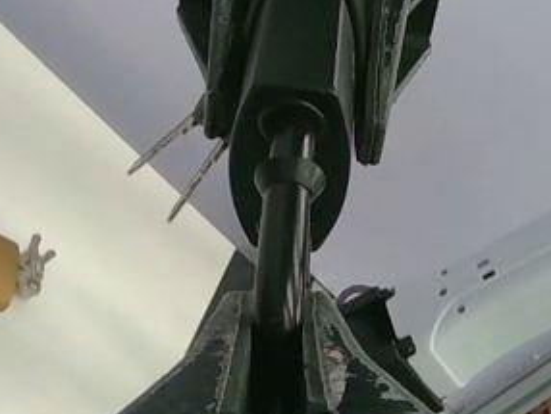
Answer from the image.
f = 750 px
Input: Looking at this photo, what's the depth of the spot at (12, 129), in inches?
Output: 23.2 in
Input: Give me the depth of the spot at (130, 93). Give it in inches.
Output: 30.4 in
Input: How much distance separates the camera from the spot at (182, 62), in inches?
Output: 29.7 in
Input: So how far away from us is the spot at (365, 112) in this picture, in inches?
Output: 6.8 in
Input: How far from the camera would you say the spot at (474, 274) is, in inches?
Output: 17.8 in
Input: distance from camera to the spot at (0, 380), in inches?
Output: 16.4 in
